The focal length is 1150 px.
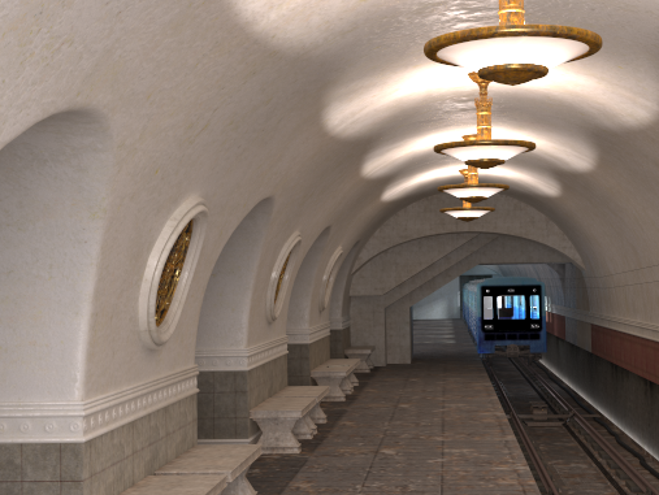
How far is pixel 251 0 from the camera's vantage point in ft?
21.4

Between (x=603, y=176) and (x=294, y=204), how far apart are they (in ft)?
16.1

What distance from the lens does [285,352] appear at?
16.3 m

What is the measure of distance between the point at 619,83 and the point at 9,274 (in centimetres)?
596

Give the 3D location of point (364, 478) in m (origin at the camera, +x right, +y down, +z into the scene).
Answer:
(0.35, 2.31, 11.50)

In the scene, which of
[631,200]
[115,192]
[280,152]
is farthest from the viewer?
[631,200]

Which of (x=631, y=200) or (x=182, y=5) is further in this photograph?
(x=631, y=200)

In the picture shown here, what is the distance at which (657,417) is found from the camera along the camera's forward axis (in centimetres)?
1854

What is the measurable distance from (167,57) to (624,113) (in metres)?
6.64

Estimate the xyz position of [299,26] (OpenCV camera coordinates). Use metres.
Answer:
(-0.19, -1.45, 7.56)

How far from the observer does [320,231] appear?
17217mm

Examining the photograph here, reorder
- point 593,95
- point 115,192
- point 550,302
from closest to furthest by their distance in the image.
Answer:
1. point 115,192
2. point 593,95
3. point 550,302

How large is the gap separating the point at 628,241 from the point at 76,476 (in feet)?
41.7

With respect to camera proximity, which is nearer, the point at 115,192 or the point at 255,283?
the point at 115,192

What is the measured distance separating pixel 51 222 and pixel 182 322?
119 inches

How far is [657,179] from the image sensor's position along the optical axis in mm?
13500

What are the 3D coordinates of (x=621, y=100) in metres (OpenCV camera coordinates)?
(2.87, -1.44, 11.20)

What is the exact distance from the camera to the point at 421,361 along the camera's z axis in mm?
28595

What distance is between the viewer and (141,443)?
8.72 meters

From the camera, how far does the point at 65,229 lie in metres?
7.13

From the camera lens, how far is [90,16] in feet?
16.9

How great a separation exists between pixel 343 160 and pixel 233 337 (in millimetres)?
2515

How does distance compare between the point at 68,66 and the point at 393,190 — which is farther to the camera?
the point at 393,190
